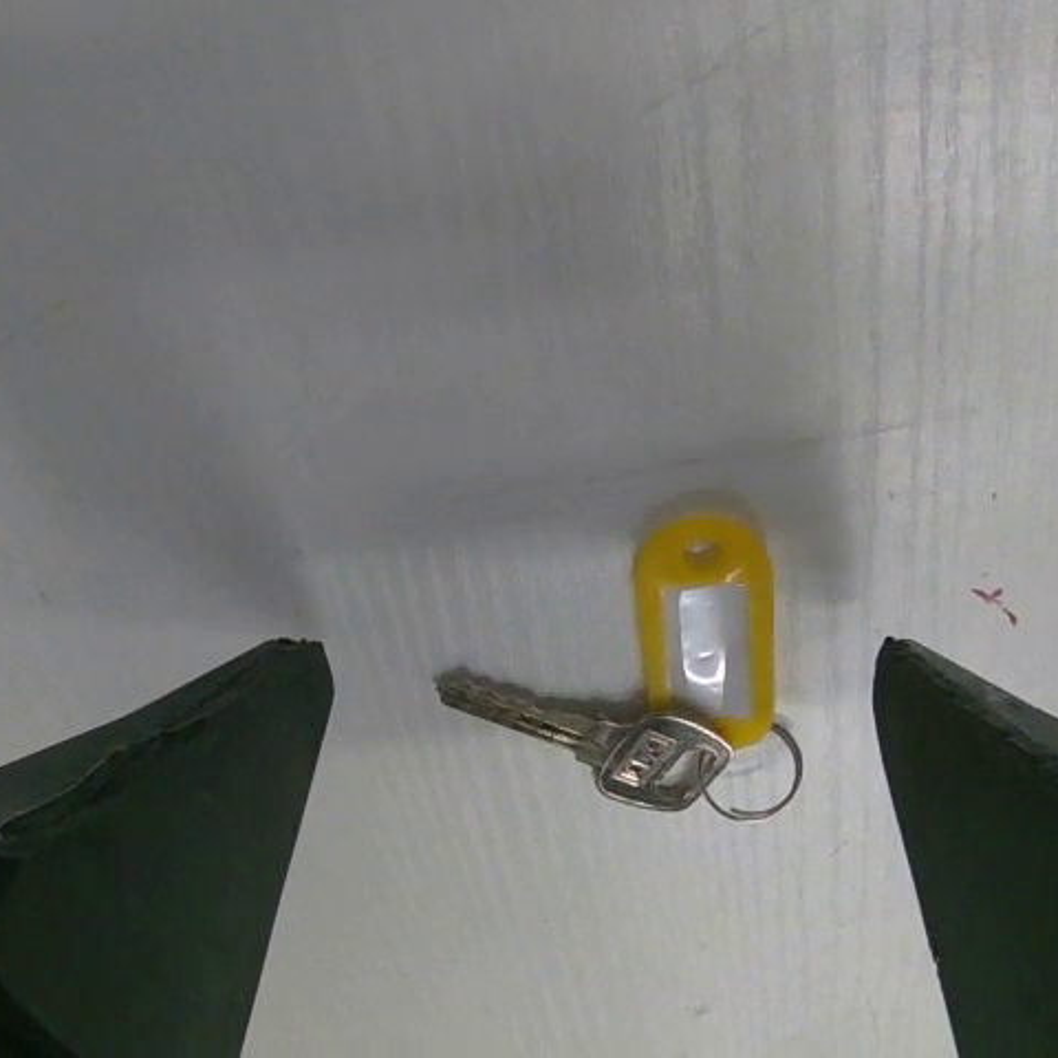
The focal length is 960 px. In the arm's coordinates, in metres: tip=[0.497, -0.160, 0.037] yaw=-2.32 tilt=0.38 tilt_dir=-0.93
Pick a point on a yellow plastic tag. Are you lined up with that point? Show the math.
Yellow plastic tag: at (704, 563)
Where the gripper would land: (589, 608)
Error right in the image ≈ 0.019 m
Error up in the image ≈ 0.009 m
Image right, in the arm's axes = (cos(yaw), sin(yaw)) = (cos(-2.32), sin(-2.32)) = (-0.681, -0.732)
Image up, in the arm's axes = (-sin(yaw), cos(yaw)) = (0.732, -0.681)
Move = error right × image right + error up × image up = 0.019 × (-0.681, -0.732) + 0.009 × (0.732, -0.681) = (-0.006, -0.020) m
New position = tip + move = (0.497, -0.160) + (-0.006, -0.020) = (0.491, -0.180) m
Length of the move = √((-0.006)² + (-0.020)²) = 0.021 m
Lined up (within 0.02 m)? 0.021 ≥ 0.02, so no
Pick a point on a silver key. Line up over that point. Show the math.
Silver key: at (657, 759)
Where the gripper would land: (589, 608)
Error right in the image ≈ 0.013 m
Error up in the image ≈ -0.033 m
Image right, in the arm's axes = (cos(yaw), sin(yaw)) = (cos(-2.32), sin(-2.32)) = (-0.681, -0.732)
Image up, in the arm's axes = (-sin(yaw), cos(yaw)) = (0.732, -0.681)
Move = error right × image right + error up × image up = 0.013 × (-0.681, -0.732) + (-0.033) × (0.732, -0.681) = (-0.033, 0.013) m
New position = tip + move = (0.497, -0.160) + (-0.033, 0.013) = (0.464, -0.147) m
Length of the move = √((-0.033)² + 0.013²) = 0.035 m
Lined up before moving (within 0.02 m)? 0.035 ≥ 0.02, so no
